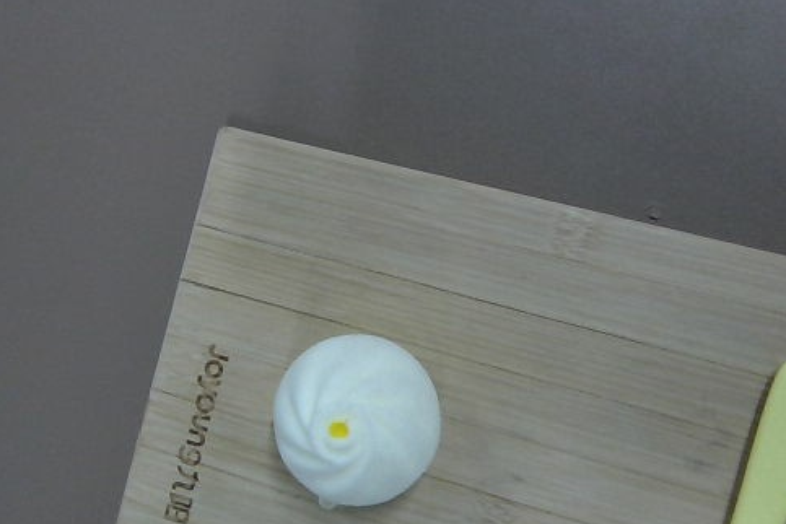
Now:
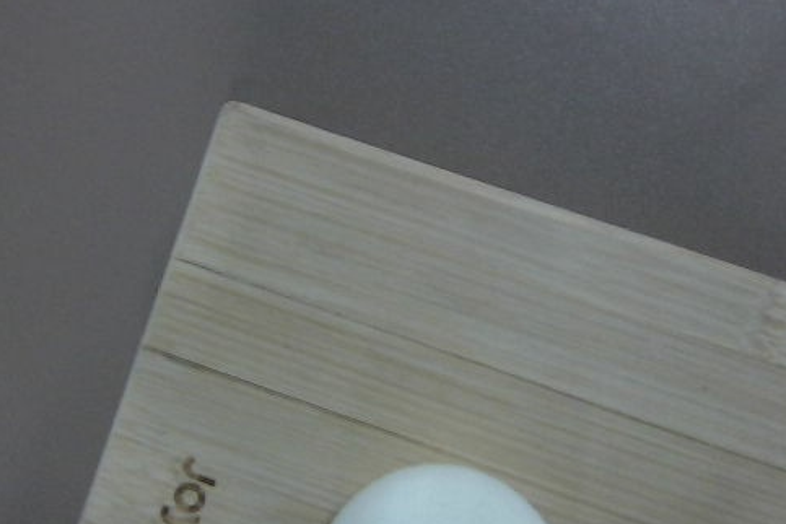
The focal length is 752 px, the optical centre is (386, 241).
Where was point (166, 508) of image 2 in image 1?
[200, 376]
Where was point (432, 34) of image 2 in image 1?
[348, 72]
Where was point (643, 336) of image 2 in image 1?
[482, 247]
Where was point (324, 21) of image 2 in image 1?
[282, 72]
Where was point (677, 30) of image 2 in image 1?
[504, 52]
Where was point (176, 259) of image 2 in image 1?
[197, 224]
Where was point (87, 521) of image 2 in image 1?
[154, 388]
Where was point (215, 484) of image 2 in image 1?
[228, 359]
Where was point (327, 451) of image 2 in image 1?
[293, 334]
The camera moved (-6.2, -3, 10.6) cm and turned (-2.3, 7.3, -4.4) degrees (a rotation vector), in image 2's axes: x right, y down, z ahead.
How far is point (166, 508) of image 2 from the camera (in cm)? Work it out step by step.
In image 1: (200, 376)
Lens distortion: small
Without the rotation = (200, 376) rotated by (2.3, -7.3, 4.4) degrees = (87, 331)
Disparity in y = 331 - 508 = -177 px
Pixels from centre = 331 - 241 = 90 px
Depth = (focal length * move down - pixels from centre * move ahead) / disparity = (752 * (-3) - 90 * 10.6) / (-177) = (-2256 - 954) / (-177) = -3210 / (-177) = 18.1 cm
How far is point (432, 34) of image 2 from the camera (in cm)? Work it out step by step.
In image 1: (348, 72)
Lens distortion: small
Without the rotation = (348, 72) rotated by (2.3, -7.3, 4.4) degrees = (265, 31)
Disparity in x = 265 - 432 = -167 px
Pixels from centre = 265 - 386 = -121 px
Depth = (focal length * move right - pixels from centre * move ahead) / disparity = (752 * (-6.2) - (-121) * 10.6) / (-167) = (-4662.4 - (-1282.6)) / (-167) = -3379.8 / (-167) = 20.2 cm
